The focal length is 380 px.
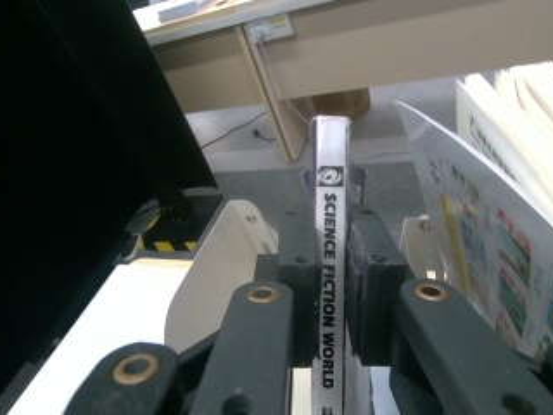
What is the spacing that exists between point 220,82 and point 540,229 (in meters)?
1.67

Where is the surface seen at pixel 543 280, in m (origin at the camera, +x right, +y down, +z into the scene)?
(0.090, 0.025, 0.122)

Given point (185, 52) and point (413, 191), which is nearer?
point (413, 191)

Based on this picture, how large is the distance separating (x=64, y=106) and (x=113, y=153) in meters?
0.26

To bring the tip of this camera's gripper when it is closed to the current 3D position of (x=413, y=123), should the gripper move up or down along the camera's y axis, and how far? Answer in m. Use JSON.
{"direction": "up", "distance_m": 0.048}

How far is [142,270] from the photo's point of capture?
573 millimetres

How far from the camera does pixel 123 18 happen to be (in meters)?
1.20

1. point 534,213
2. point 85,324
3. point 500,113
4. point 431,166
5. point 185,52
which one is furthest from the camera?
point 185,52

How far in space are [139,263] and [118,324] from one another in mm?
106

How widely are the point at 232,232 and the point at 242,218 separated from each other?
0.02 metres

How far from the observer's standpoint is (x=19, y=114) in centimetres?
121.5

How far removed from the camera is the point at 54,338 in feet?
4.35

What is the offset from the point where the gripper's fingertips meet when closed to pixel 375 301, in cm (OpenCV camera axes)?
(0.7, 1.3, -3.5)

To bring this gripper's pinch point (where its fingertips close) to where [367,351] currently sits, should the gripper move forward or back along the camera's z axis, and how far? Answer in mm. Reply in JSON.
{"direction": "back", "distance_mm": 32}

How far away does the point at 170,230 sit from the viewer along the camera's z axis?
1.66m

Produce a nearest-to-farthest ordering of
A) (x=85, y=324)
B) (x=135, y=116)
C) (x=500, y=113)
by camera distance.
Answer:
(x=500, y=113) → (x=85, y=324) → (x=135, y=116)

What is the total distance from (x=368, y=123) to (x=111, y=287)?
1617mm

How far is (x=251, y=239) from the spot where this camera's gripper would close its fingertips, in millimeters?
244

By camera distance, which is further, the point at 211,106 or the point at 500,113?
the point at 211,106

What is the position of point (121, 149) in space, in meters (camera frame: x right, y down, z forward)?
(-0.645, -0.243, 1.597)

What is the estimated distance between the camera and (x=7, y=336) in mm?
1187

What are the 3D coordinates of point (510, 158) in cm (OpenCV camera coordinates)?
(8.8, -1.9, 13.7)

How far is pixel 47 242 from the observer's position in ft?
4.30

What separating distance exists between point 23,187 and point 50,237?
19.3cm

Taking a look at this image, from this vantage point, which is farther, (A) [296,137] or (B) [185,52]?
(A) [296,137]

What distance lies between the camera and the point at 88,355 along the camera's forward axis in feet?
1.59

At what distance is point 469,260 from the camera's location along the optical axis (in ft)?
0.67
